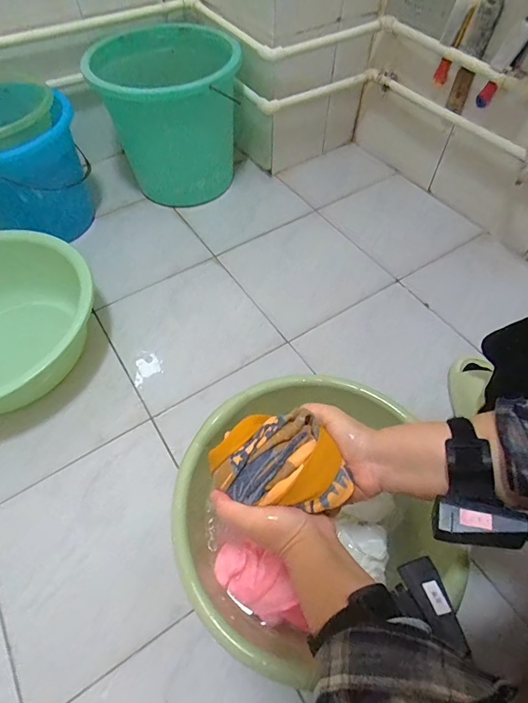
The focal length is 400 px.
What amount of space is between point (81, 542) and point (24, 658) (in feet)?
0.488

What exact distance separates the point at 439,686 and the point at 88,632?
1.659ft

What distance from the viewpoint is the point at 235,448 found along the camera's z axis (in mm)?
382

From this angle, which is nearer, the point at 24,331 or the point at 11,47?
the point at 24,331

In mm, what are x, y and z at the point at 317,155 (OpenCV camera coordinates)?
(166, -607, 1219)

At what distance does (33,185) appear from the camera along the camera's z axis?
861mm

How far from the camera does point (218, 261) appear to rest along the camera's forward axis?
968 mm

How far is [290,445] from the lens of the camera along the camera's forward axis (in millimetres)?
373

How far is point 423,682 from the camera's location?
0.243 metres

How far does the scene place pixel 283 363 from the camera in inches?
31.66

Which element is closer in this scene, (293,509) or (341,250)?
(293,509)

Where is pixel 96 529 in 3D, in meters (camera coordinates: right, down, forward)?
(-0.265, 0.282, 0.625)

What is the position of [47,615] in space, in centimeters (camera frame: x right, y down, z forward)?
(-30.7, 37.6, 56.2)

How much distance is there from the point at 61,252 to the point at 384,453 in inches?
29.36

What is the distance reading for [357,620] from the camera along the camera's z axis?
28.3 cm

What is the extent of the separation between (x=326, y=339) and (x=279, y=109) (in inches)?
23.84

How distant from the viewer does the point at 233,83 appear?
40.79 inches

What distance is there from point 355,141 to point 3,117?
0.991 m

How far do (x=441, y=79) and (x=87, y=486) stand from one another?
3.834ft

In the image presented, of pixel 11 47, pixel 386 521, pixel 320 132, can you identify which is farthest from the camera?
pixel 320 132

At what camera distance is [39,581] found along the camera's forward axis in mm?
586

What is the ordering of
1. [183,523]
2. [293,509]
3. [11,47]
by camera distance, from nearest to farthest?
[293,509], [183,523], [11,47]

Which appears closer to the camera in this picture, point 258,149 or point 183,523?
point 183,523
